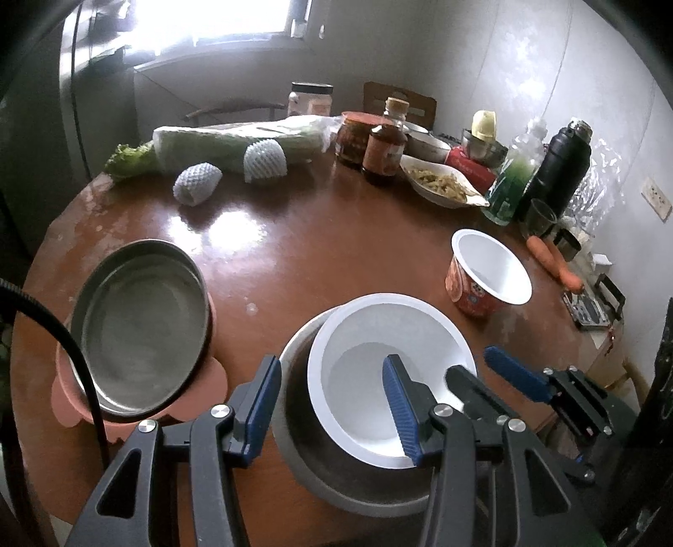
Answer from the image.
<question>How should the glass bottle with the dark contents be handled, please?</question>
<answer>Grip gently and keep upright</answer>
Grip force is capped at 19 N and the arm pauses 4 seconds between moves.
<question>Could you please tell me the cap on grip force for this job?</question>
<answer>19 N</answer>
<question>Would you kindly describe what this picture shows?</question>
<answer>Black gripper fingers with blue pads reach over a round brown table holding bowls, a paper cup, bottles, jars and vegetables, with a bright window behind.</answer>
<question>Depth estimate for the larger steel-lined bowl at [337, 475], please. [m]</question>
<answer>0.113</answer>
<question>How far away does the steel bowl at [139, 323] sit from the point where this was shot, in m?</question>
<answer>0.160</answer>
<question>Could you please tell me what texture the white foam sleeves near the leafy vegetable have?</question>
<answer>A net-like mesh</answer>
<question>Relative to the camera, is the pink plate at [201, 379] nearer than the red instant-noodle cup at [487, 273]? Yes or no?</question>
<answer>Yes.</answer>
